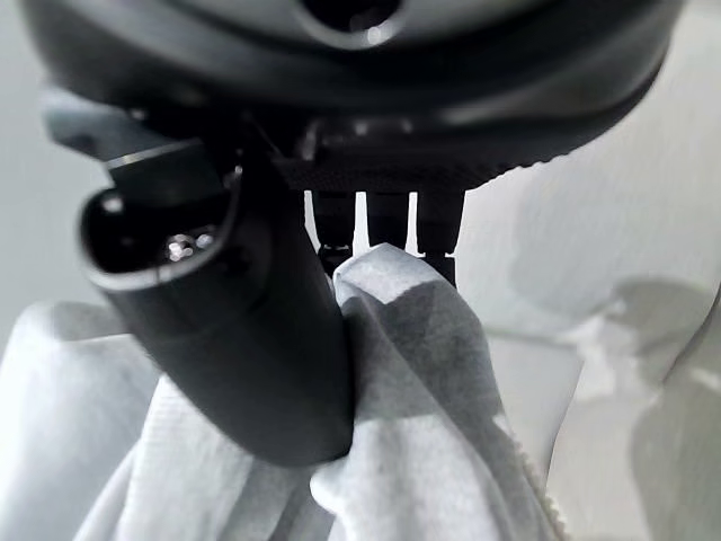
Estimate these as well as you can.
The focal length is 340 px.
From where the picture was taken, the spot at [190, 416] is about 7 centimetres away.
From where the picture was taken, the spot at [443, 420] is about 7 centimetres away.
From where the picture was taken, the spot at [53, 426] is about 9 centimetres away.
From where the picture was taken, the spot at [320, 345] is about 7 centimetres away.
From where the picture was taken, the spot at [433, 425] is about 7 centimetres away.
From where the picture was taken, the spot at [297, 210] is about 6 centimetres away.
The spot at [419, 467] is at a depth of 6 centimetres.
